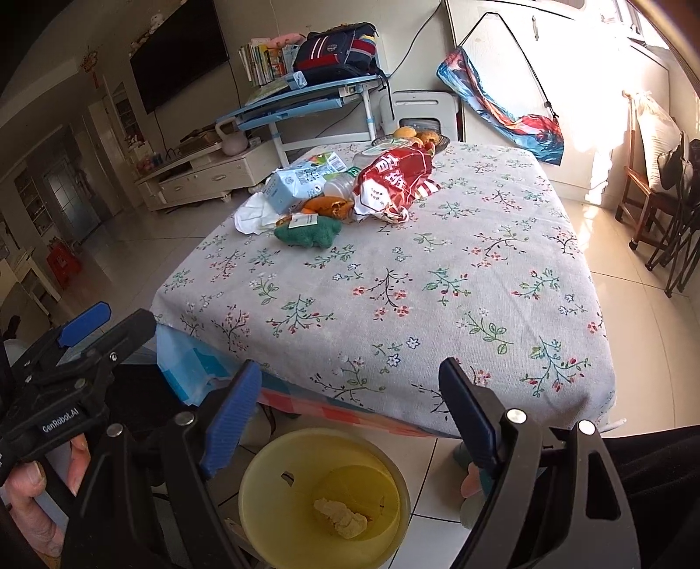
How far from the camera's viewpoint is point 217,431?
0.067 metres

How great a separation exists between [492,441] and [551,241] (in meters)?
0.249

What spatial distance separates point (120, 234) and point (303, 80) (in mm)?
2782

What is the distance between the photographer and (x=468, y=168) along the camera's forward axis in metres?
0.369

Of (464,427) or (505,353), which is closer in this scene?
(464,427)

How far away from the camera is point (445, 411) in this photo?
6.89 inches

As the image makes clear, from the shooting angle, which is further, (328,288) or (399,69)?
(399,69)

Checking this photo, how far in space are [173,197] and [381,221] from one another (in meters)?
2.232

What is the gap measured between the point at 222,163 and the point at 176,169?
2.417 ft

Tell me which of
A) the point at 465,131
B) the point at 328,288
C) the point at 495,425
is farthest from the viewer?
the point at 465,131

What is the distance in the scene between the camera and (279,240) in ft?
1.035

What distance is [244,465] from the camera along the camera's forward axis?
51.5 centimetres

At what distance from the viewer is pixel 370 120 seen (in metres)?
1.117

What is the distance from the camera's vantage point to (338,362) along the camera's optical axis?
189 mm

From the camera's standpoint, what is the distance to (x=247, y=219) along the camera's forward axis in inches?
12.92

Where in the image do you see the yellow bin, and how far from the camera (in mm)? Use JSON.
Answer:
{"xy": [262, 486], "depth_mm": 296}

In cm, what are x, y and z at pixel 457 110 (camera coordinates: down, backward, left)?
(-82.1, -93.2, -48.7)

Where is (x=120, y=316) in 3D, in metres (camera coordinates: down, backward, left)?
(0.130, -1.085, 1.271)

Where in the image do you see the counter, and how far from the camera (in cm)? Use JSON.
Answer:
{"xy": [437, 285], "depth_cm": 21.4}
